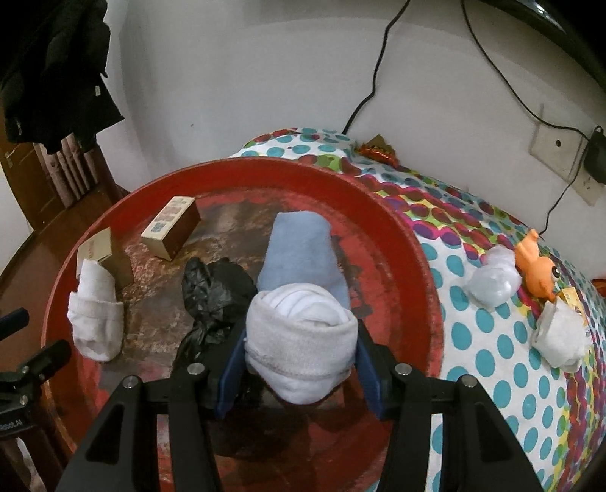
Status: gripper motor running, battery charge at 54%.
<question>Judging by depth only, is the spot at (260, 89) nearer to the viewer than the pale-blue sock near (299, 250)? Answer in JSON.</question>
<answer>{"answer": false}</answer>
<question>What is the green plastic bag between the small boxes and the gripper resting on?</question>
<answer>The bag is black; it's on the red tray.</answer>
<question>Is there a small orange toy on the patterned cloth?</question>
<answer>Yes, there is an orange toy on the cloth at the right.</answer>
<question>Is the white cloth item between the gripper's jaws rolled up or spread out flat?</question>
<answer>It is rolled up into a bundle.</answer>
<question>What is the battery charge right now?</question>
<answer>54%</answer>
